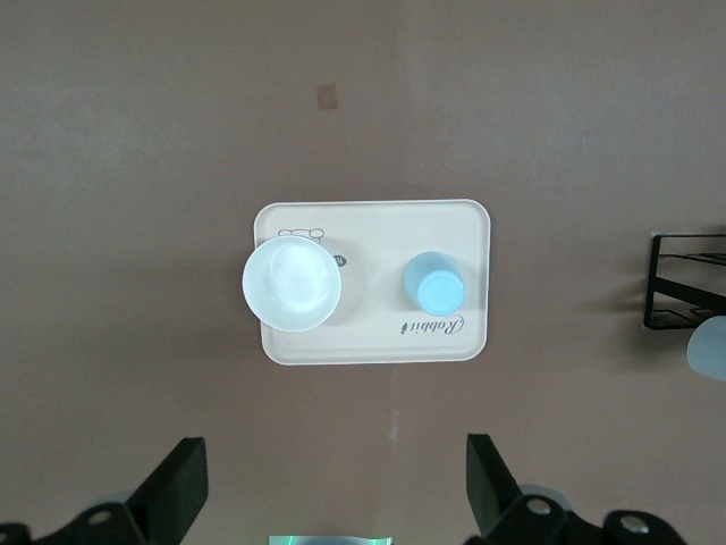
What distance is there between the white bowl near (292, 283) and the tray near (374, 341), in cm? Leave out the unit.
13.9

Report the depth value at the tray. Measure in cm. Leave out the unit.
60.7

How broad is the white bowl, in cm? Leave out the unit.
11.9

